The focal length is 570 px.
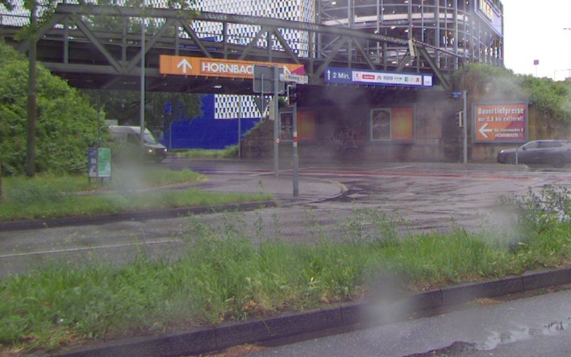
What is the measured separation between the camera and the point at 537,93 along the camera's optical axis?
124 ft

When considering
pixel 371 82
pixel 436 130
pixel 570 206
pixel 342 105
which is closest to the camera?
pixel 570 206

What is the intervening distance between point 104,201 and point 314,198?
520 centimetres

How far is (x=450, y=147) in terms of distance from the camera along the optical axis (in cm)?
4106

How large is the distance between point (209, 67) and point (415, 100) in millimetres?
16750

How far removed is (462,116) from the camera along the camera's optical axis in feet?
133

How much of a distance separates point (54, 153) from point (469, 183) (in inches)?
604

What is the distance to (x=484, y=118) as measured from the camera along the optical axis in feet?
129

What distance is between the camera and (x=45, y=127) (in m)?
23.9

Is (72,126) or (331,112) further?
(331,112)

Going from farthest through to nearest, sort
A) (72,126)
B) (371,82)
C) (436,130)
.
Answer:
(436,130)
(371,82)
(72,126)

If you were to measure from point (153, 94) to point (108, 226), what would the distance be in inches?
1939

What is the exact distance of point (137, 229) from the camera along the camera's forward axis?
12312mm

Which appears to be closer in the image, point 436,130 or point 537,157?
point 537,157

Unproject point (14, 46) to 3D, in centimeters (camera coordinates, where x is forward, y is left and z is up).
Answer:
(2964, 1355, 643)

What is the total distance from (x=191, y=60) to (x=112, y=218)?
22.6 metres

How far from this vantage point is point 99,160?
18.5 meters

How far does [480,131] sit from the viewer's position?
3969 cm

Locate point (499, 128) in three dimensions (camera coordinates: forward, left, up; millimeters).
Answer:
(39008, -15244, 3384)

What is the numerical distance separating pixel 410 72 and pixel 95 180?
27071mm

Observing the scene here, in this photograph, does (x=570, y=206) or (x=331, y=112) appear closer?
(x=570, y=206)

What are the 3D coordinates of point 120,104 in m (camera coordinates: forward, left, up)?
(65.28, 18.21, 8.05)

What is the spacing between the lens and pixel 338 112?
4556cm
